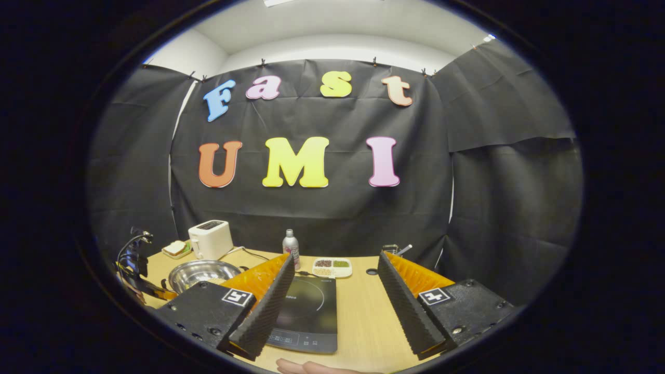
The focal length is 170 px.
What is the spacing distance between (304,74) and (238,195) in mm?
967

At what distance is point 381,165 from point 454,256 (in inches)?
29.07

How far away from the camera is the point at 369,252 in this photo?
856 millimetres

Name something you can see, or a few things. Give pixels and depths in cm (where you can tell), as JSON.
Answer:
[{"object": "cooktop", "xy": [306, 311], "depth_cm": 31.6}, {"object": "pot", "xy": [202, 272]}]

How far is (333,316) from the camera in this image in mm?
301

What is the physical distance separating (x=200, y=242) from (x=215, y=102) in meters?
1.04

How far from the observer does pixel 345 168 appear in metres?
0.85

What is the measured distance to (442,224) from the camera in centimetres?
81.2

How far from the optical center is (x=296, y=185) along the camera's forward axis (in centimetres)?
85.4

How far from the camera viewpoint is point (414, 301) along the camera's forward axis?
0.211 ft

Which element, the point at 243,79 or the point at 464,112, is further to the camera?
the point at 243,79

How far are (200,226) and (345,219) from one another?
0.74 m

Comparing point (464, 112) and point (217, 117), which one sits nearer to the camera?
point (464, 112)

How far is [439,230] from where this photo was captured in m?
0.81

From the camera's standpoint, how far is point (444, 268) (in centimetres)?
75.1

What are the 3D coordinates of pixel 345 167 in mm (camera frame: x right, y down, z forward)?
(60, -137, 846)

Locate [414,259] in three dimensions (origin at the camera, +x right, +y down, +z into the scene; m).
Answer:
(0.477, 0.463, 0.835)
